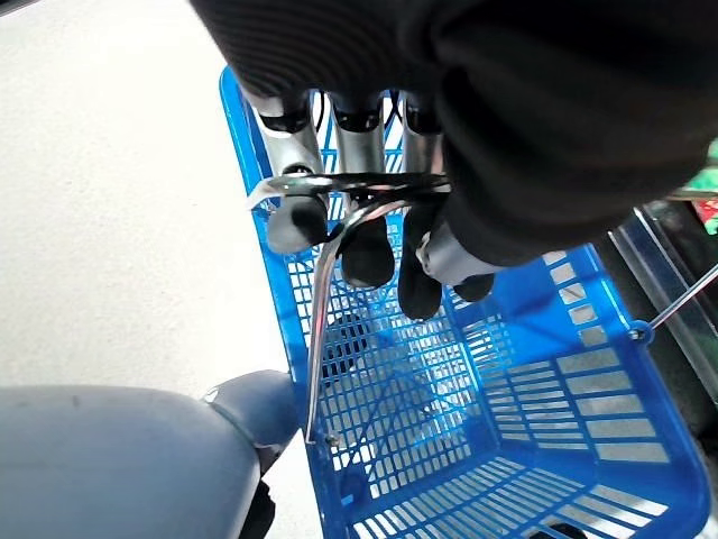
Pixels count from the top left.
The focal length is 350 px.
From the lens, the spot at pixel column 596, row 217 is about 6 centimetres away.
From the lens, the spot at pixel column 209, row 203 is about 49 centimetres away.
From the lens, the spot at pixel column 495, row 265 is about 9 centimetres away.
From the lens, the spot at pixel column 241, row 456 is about 17 centimetres away.
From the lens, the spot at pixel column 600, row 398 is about 33 centimetres away.
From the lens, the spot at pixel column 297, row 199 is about 12 centimetres away.
